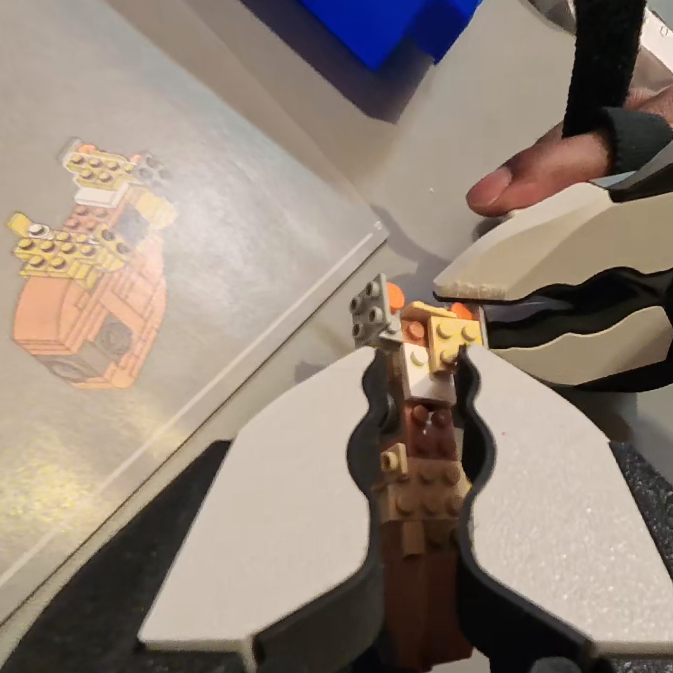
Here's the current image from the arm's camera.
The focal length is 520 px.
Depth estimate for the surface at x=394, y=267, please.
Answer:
Roughly 21.3 centimeters from the viewpoint.
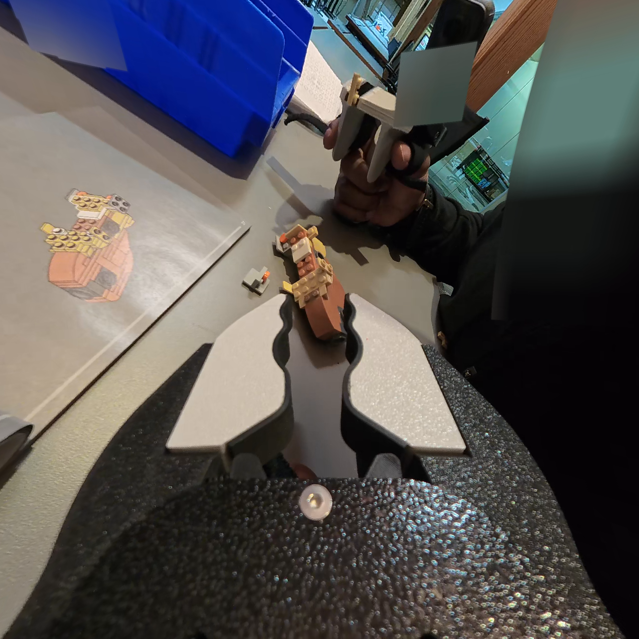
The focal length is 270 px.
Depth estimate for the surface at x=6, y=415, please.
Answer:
Roughly 8.0 centimeters from the viewpoint.
